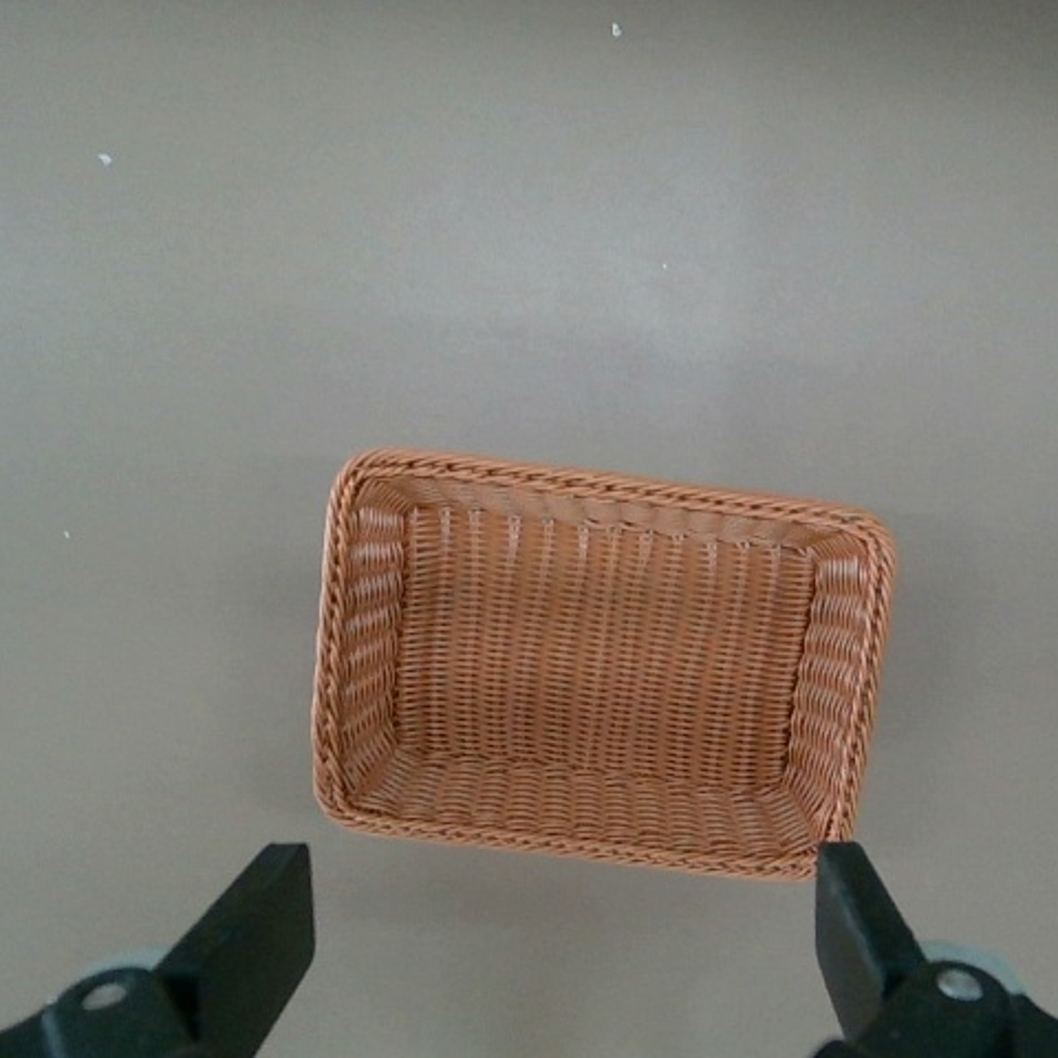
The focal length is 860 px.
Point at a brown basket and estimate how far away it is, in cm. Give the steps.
Pixel: (600, 666)
Edge pixels: (321, 633), (873, 698)
Size in the image = √((873 - 321)² + (698 - 633)²) = 556 px
Actual size ≈ 34.3 cm
Depth = focal length × actual size / size in the image = 860 × 34.3 / 556 = 53.1 cm
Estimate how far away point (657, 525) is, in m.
0.559
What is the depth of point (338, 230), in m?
0.547
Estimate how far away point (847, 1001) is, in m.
0.128
